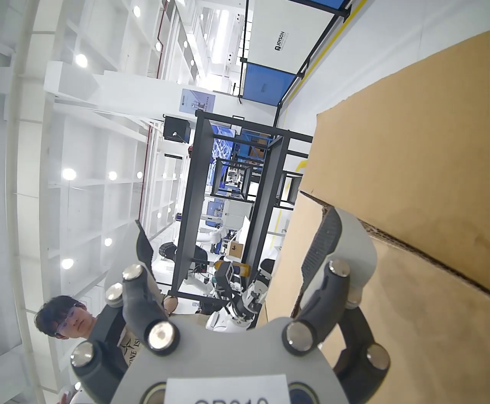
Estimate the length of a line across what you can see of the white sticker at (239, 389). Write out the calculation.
True span ~ 3.2 cm
Edge pixels: (165, 389), (288, 389)
Apparent span = 288 - 165 = 123 px
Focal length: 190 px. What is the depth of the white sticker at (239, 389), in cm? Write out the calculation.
Distance from the camera = focal length * true span / apparent span = 190 * 3.2 / 123 = 4.9 cm
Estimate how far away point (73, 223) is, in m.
3.456
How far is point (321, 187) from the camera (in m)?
0.224
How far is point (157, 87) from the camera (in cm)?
299.1
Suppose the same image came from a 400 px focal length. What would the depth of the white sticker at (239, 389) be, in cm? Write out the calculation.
Distance from the camera = focal length * true span / apparent span = 400 * 3.2 / 123 = 10.4 cm
